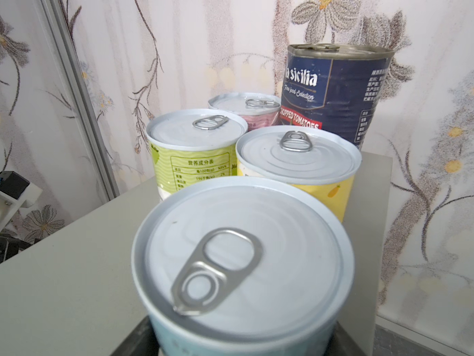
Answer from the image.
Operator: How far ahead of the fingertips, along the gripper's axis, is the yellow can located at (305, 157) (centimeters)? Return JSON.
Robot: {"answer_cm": 7.3}
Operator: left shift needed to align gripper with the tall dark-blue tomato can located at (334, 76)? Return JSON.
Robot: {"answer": false}
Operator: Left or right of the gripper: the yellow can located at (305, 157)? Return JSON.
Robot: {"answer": "right"}
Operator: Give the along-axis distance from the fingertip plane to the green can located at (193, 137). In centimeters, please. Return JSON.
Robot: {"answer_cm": 10.1}
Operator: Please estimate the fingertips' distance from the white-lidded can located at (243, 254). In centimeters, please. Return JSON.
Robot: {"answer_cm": 3.8}
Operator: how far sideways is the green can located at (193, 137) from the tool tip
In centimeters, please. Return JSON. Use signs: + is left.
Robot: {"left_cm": 2.9}
